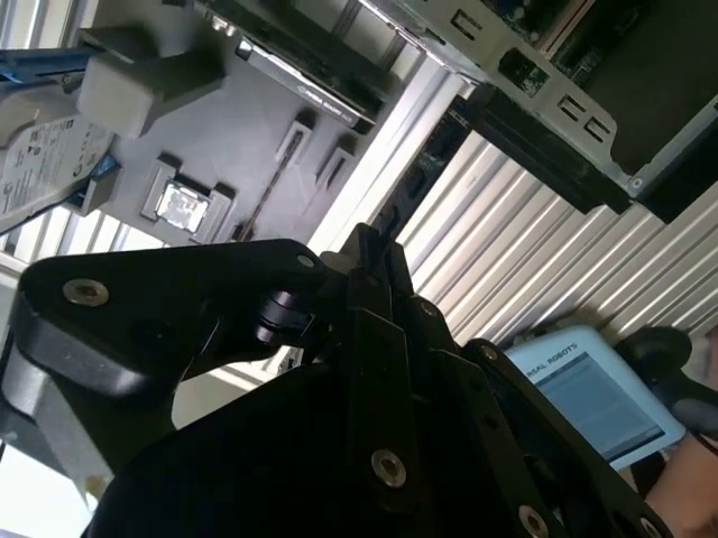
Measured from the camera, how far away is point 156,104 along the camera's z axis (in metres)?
0.206

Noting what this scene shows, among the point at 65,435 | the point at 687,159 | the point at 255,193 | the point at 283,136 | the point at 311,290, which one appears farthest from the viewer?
the point at 255,193

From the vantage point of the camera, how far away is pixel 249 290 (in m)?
0.096

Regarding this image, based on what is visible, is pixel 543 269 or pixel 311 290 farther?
pixel 543 269

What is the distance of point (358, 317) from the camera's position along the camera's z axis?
3.70 inches

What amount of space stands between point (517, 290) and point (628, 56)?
207mm

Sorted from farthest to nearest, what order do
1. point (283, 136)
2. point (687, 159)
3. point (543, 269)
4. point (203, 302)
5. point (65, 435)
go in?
1. point (543, 269)
2. point (283, 136)
3. point (687, 159)
4. point (203, 302)
5. point (65, 435)

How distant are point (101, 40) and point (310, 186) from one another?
0.546 ft

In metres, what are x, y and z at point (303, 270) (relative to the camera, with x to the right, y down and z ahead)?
(-0.013, 0.001, 0.108)

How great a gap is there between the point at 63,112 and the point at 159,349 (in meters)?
0.250

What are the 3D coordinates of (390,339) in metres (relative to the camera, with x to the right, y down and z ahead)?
(0.007, 0.015, 0.093)

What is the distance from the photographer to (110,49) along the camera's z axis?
0.276m

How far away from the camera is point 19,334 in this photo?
66 mm

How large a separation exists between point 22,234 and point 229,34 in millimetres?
283

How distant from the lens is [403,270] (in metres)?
0.140

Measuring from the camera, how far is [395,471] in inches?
2.48

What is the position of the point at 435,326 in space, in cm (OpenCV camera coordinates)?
(2.0, 1.5, 11.6)

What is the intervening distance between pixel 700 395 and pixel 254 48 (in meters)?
0.466

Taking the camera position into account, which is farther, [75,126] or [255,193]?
[255,193]

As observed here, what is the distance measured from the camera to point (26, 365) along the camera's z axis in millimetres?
67

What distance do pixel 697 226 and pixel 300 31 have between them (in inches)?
14.53

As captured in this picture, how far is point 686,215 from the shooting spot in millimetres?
379

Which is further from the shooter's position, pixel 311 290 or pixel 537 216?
pixel 537 216
